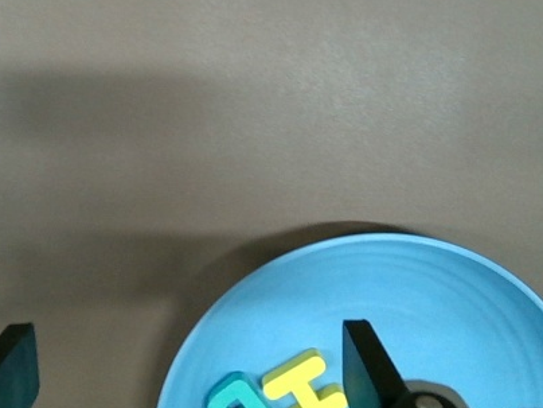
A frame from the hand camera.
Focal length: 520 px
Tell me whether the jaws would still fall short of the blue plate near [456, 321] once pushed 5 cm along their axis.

Yes

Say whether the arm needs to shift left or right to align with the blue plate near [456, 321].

Right!

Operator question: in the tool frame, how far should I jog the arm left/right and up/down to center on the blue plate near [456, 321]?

12.0 cm right and 3.5 cm down

